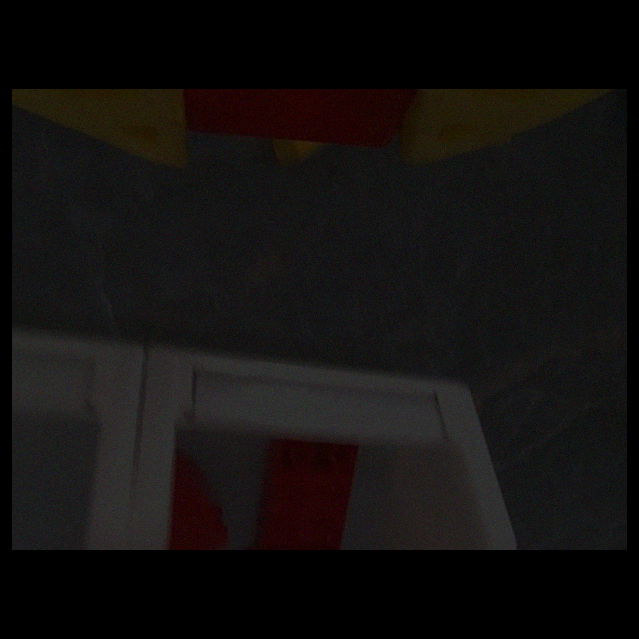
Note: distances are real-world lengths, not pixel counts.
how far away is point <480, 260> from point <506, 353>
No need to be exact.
4cm or so.

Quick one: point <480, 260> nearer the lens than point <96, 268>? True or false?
false

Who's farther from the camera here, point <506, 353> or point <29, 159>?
That's point <506, 353>.

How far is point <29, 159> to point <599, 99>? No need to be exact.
About 23cm.

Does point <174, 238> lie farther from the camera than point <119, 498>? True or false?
true

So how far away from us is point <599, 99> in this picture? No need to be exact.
Approximately 26cm.

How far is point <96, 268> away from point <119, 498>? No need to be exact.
My estimate is 9cm.

